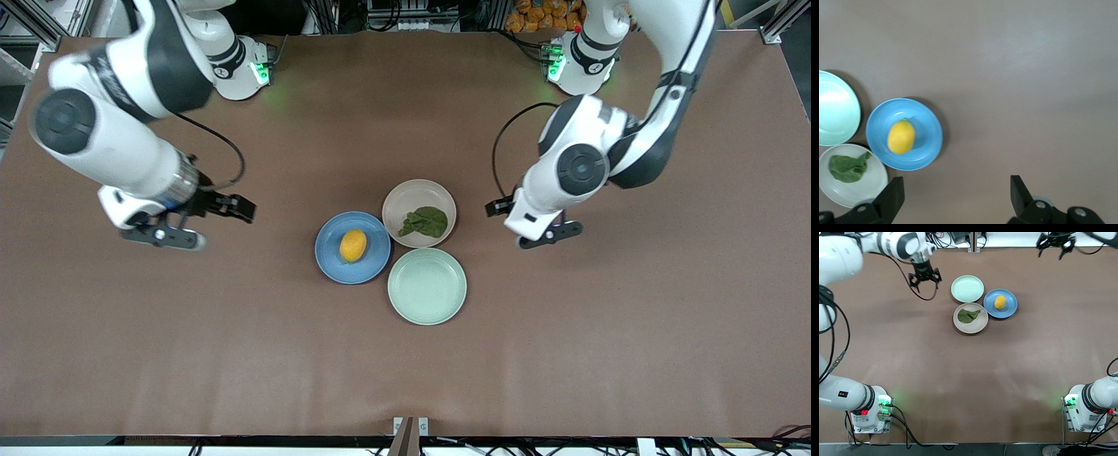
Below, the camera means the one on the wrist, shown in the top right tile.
Question: Fingertips: closer than 8 in to the lemon at x=900, y=136?
Answer: no

Question: is the blue plate at x=926, y=124 on the gripper's right side
Answer: no

Question: Along the approach axis only, how far from the fingertips to the blue plate at x=926, y=124 (inches)? A rough figure will do.
Answer: ~12 in

